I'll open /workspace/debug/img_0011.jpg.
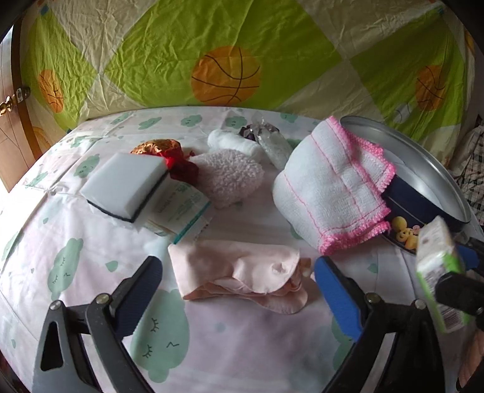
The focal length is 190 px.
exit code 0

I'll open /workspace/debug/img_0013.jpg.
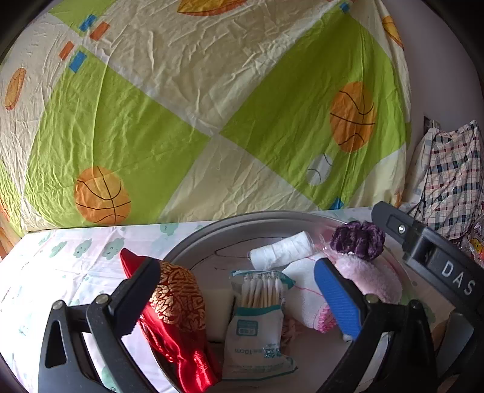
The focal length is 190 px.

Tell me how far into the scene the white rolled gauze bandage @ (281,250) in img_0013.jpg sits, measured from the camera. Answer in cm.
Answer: Approx. 22.2 centimeters.
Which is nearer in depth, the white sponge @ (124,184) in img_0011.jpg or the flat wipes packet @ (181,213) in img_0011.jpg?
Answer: The white sponge.
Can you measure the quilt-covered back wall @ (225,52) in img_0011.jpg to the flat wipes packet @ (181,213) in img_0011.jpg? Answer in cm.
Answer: Approx. 34.0 centimeters.
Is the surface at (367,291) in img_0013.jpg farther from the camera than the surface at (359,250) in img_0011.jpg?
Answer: No.
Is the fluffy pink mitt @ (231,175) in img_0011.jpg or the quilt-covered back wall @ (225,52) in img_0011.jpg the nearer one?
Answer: The fluffy pink mitt.
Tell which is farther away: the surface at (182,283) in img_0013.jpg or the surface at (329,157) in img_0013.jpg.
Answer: The surface at (329,157) in img_0013.jpg.
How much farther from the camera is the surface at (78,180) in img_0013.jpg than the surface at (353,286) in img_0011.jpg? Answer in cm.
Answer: 19.8 centimeters.
